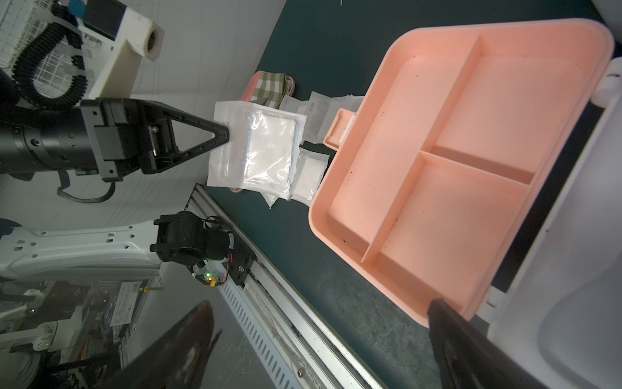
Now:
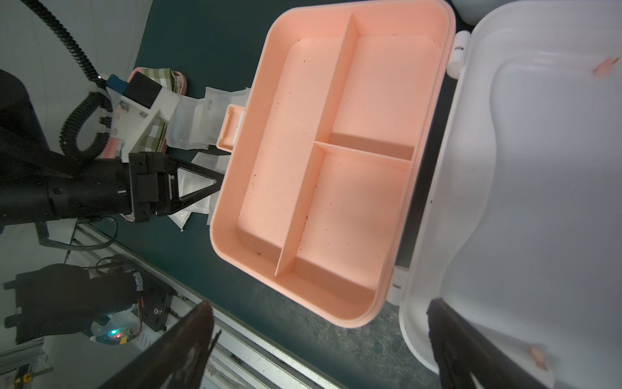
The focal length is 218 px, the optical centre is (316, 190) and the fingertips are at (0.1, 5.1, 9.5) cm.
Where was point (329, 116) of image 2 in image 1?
[437, 130]
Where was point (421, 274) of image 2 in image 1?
[520, 302]
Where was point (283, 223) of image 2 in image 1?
[373, 220]
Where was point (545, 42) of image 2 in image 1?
out of view
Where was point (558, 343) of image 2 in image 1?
out of view
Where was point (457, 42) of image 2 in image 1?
[612, 68]
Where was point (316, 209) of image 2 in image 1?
[407, 214]
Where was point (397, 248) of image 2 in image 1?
[497, 268]
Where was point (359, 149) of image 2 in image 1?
[469, 165]
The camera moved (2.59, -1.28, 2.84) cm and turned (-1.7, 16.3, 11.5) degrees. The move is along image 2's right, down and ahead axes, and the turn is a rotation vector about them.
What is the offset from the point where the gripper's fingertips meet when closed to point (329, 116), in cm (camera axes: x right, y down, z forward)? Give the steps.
Same point in image 1: (437, 130)
Lens distortion: small
Corrected for the turn = (437, 130) rotated by (1.7, -16.3, -11.5) degrees = (353, 114)
Disparity in x = 353 - 329 = 24 px
Pixels from centre = 353 - 316 = 37 px
Depth = (focal length * move right - pixels from centre * move ahead) / disparity = (218 * 2.59 - 37 * 2.84) / 24 = (564.62 - 105.08) / 24 = 459.54 / 24 = 19.1 cm
Right of the camera: about 1.2 cm
Down from the camera: about -6.1 cm
From the fingertips = (right, down, depth) - fingertips = (1.2, -6.1, 19.1) - (0.1, 5.1, 9.5) = (1.1, -11.2, 9.6) cm
Between the fingers? no
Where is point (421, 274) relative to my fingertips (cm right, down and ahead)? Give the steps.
Same point in image 1: (520, 302)
Lens distortion: small
Corrected for the turn = (520, 302) rotated by (1.7, -16.3, -11.5) degrees = (438, 245)
Disparity in y = 245 - 274 = -29 px
Pixels from centre = 245 - 190 = 55 px
Depth = (focal length * move down - pixels from centre * move ahead) / disparity = (218 * (-1.28) - 55 * 2.84) / (-29) = (-279.04 - 156.2) / (-29) = -435.24 / (-29) = 15.0 cm
Right of the camera: about 7.2 cm
Down from the camera: about 5.4 cm
From the fingertips = (right, down, depth) - fingertips = (7.2, 5.4, 15.0) - (0.1, 5.1, 9.5) = (7.1, 0.3, 5.5) cm
Between the fingers? no
